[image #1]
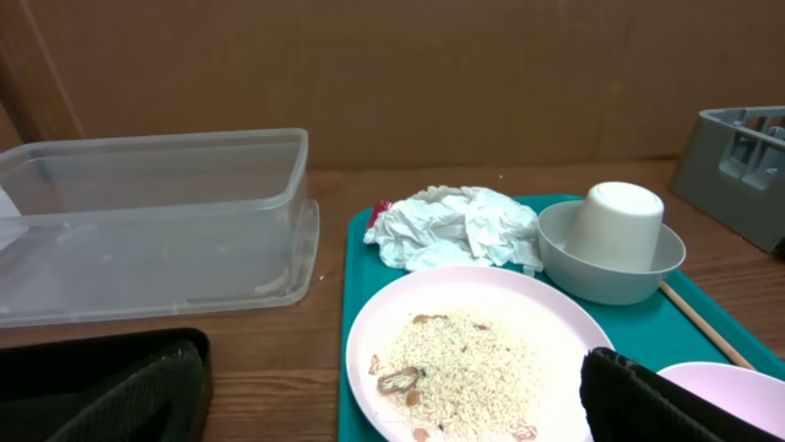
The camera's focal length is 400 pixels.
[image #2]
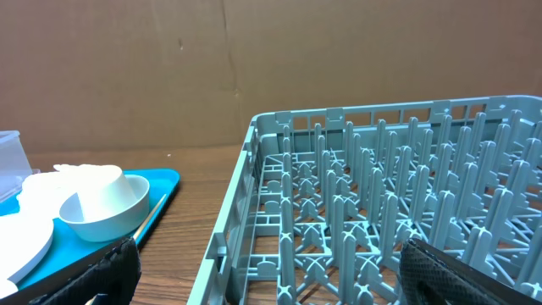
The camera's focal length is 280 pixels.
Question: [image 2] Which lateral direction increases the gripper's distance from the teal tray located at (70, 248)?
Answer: right

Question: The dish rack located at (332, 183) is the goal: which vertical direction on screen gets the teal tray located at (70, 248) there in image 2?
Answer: up

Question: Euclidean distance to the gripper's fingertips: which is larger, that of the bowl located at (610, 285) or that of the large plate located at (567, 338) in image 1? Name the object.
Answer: the bowl

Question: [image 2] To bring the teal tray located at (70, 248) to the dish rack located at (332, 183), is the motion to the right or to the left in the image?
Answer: right

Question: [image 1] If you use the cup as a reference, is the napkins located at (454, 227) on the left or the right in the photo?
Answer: left

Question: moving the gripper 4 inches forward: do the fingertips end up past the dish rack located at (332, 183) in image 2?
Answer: no

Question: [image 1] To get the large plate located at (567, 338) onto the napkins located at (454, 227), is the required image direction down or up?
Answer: up

